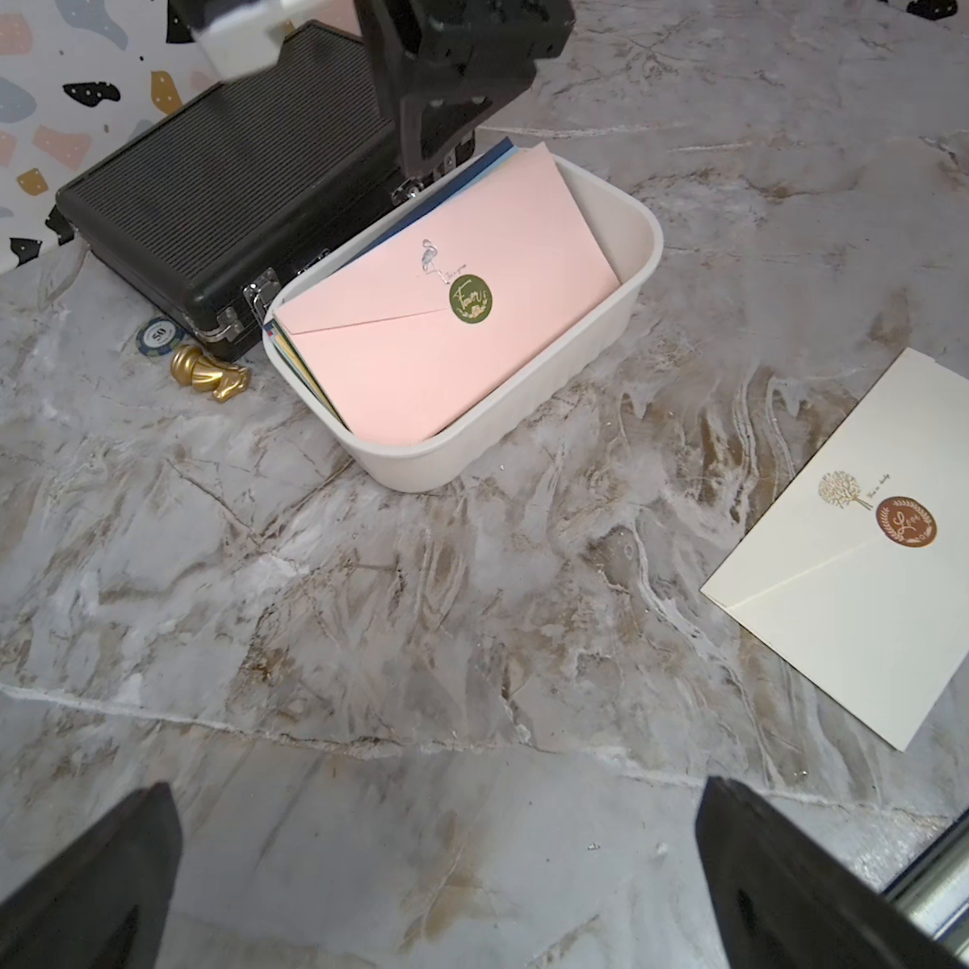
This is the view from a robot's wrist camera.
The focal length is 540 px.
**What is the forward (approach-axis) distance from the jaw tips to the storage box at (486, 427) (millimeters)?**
The storage box at (486, 427) is 241 millimeters ahead.

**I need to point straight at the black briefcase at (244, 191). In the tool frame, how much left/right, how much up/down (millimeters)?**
In the gripper's own frame, pointing the fingers straight at the black briefcase at (244, 191) calls for a shift of 144 millimeters to the left and 100 millimeters up.

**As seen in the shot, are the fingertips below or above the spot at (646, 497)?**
The fingertips appear below the spot at (646, 497) in the shot.

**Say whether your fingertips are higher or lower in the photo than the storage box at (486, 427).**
The fingertips are lower in the photo.

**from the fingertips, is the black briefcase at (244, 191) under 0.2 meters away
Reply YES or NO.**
NO

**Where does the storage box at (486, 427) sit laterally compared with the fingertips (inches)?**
Roughly 1.1 inches to the right for the storage box at (486, 427).

